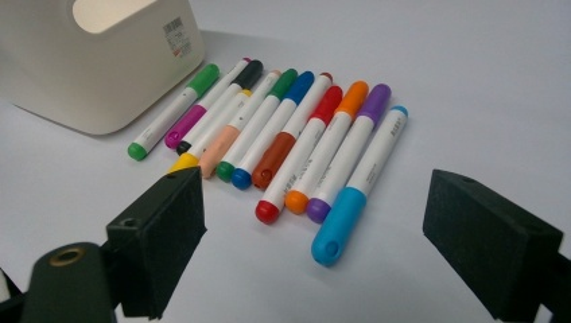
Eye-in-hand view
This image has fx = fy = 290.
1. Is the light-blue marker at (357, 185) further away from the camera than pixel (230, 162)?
Nope.
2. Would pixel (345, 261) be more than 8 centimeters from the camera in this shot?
Yep.
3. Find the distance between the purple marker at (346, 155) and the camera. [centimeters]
20.1 centimeters.
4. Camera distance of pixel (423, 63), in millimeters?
276 millimeters.
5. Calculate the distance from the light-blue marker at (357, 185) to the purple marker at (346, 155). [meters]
0.028 meters.
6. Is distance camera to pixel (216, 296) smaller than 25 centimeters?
Yep.
